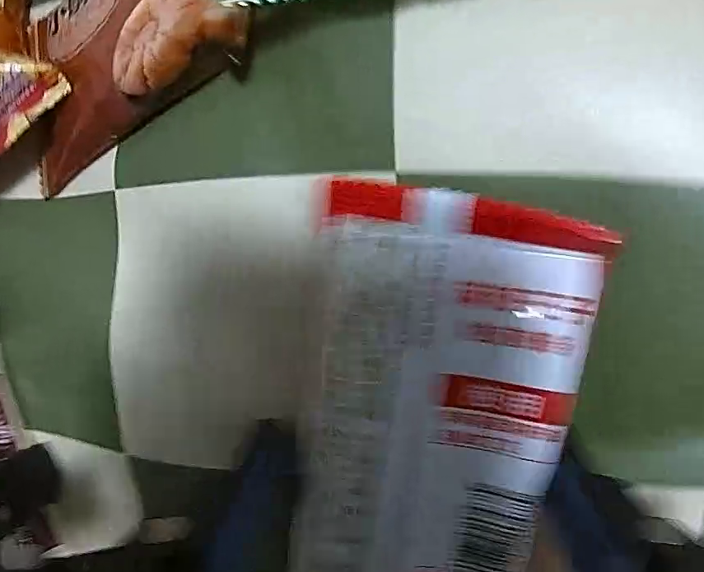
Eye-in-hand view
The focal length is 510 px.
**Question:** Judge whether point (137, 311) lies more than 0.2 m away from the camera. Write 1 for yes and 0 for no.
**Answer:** 0

